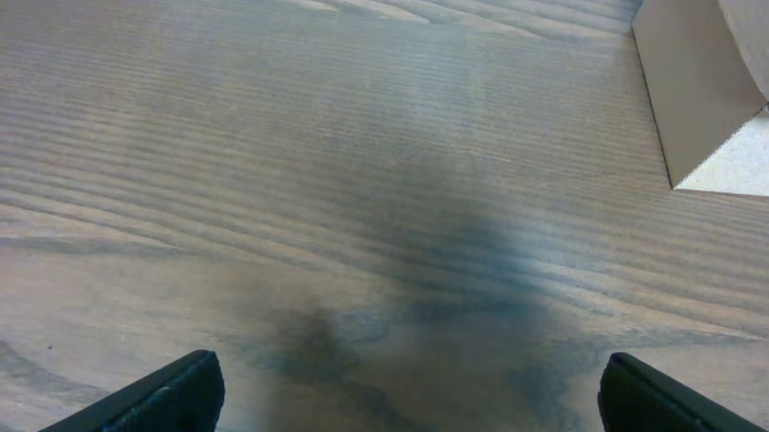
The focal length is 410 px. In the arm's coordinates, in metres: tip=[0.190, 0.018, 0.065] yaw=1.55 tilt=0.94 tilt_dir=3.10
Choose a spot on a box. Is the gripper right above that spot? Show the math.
Box: pixel (725, 48)
Where the gripper would land: (399, 404)
Offset right in the picture ≈ 0.141 m
Offset up in the picture ≈ 0.143 m
Picture right, in the arm's axes = (cos(yaw), sin(yaw)) = (cos(1.55), sin(1.55)) = (0.021, 1.000)
Picture up, in the arm's axes = (-sin(yaw), cos(yaw)) = (-1.000, 0.021)
Move = offset right × picture right + offset up × picture up = 0.141 × (0.021, 1.000) + 0.143 × (-1.000, 0.021) = (-0.140, 0.144) m
New position = tip + move = (0.190, 0.018) + (-0.140, 0.144) = (0.050, 0.162) m
Distance to move = √((-0.140)² + 0.144²) = 0.201 m
Lined up (within 0.02 m)? 0.201 ≥ 0.02, so no
